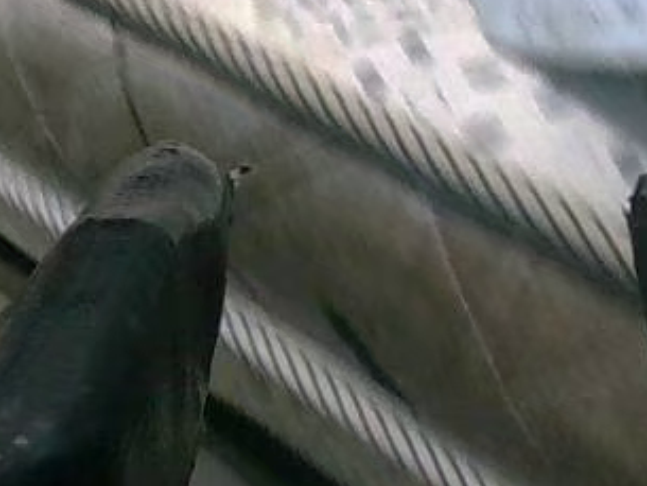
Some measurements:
In camera coordinates, the spot at (x=162, y=262) has a depth of 2.8 inches.
The spot at (x=41, y=321) lies at a distance from the spot at (x=255, y=363) of about 6.2 inches.
The spot at (x=109, y=327) lies at roughly 2.6 inches from the camera.
Of the spot at (x=255, y=363) and the spot at (x=359, y=115), the one sitting further away is the spot at (x=255, y=363).
